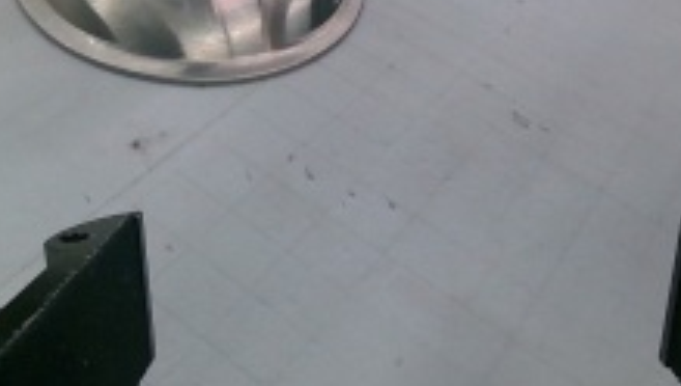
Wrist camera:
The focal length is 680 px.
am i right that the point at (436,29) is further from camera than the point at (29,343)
Yes.

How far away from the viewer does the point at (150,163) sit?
0.226 m.

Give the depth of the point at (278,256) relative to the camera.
0.211 m.

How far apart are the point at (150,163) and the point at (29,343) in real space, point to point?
0.164 m.

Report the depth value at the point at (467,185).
0.242 m.

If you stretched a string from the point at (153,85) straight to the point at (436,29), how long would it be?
0.125 m.

